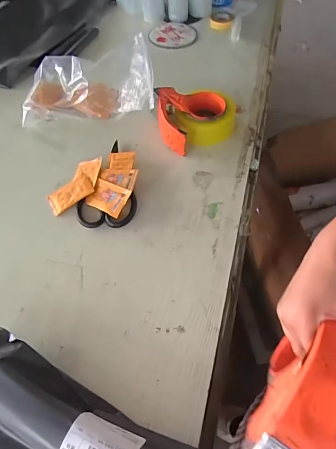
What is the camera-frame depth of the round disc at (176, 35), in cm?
98.1
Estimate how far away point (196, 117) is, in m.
0.686
